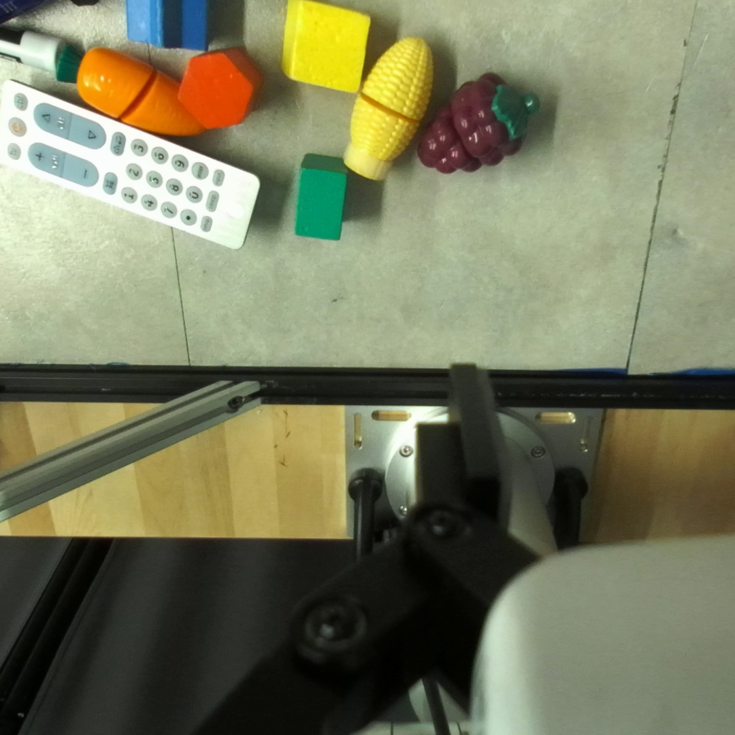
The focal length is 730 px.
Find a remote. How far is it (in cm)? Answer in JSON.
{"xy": [62, 143], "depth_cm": 41.7}
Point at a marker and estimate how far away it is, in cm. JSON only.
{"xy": [26, 47], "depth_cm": 39.6}
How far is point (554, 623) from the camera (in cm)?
7.3
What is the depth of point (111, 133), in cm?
41.1
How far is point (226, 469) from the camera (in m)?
0.555
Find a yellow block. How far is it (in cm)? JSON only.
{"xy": [326, 31], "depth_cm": 38.2}
